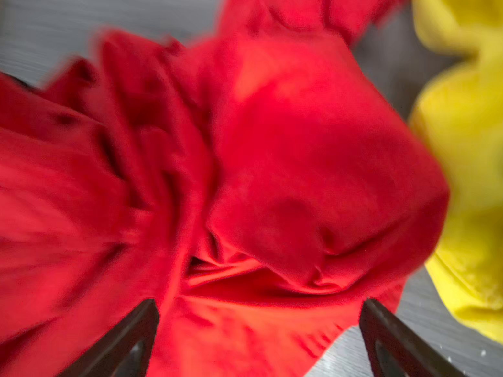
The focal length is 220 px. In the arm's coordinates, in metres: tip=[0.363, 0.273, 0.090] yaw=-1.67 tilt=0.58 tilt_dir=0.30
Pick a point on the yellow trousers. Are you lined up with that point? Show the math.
Yellow trousers: at (497, 119)
Going straight down, the gripper lands at: (291, 259)
Error right in the picture ≈ 0.115 m
Error up in the picture ≈ 0.085 m
Picture right, in the arm's axes = (cos(yaw), sin(yaw)) = (cos(-1.67), sin(-1.67)) = (-0.099, -0.995)
Picture up, in the arm's axes = (-sin(yaw), cos(yaw)) = (0.995, -0.099)
Move = error right × picture right + error up × picture up = 0.115 × (-0.099, -0.995) + 0.085 × (0.995, -0.099) = (0.073, -0.123) m
Target = tip + move = (0.363, 0.273) + (0.073, -0.123) = (0.436, 0.150) m
Distance to move = √(0.073² + (-0.123)²) = 0.143 m
Lined up (within 0.02 m)? 0.143 ≥ 0.02, so no
